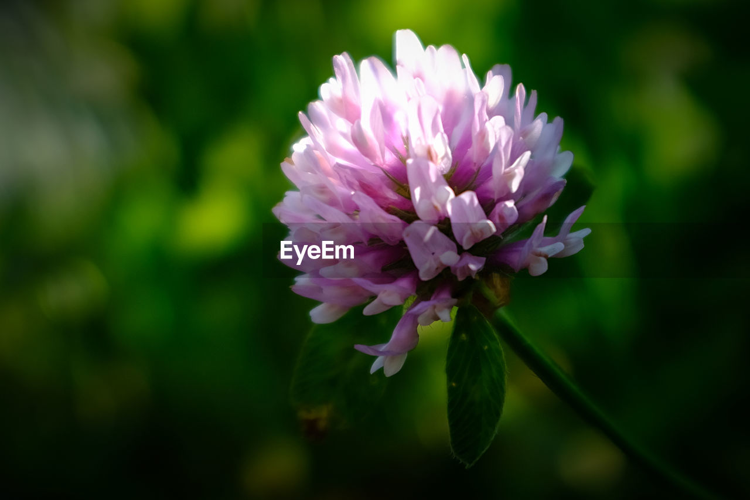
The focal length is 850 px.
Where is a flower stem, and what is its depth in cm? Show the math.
Pixel: (589, 407)
Opposite edges: (490, 319), (715, 497)
Apparent size = sqrt((715 - 490)^2 + (497 - 319)^2) = 287 px
Actual size: about 2.4 cm
Depth = focal length * actual size / apparent size = 850 * 2.4 / 287 = 7.1 cm
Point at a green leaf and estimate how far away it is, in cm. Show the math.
Pixel: (474, 385)
Opposite edges: (469, 466), (474, 307)
Apparent size = sqrt((474 - 469)^2 + (466 - 307)^2) = 159 px
Actual size: about 1.4 cm
Depth = focal length * actual size / apparent size = 850 * 1.4 / 159 = 7.5 cm
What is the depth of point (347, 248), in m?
0.073
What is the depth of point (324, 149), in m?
0.074
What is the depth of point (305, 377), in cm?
8.2
